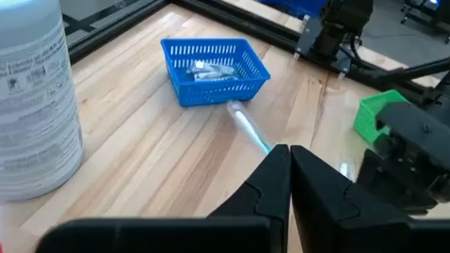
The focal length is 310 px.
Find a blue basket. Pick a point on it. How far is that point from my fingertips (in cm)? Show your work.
Where the fingertips would meet: at (291, 161), depth ≈ 11.0 cm
Blue basket: at (228, 52), depth ≈ 55.1 cm
Ahead = object depth − fingertip depth = 55.1 − 11.0 = 44.1 cm
Right of the fingertips ≈ -7.3 cm
Down from the fingertips ≈ -12.0 cm
Straight-line distance = √(ahead² + right² + down²) = √(44.1² + (-7.3)² + (-12.0)²) = 46.3 cm
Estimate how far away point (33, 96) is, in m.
0.24
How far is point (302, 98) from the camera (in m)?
0.57
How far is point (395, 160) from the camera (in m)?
0.22
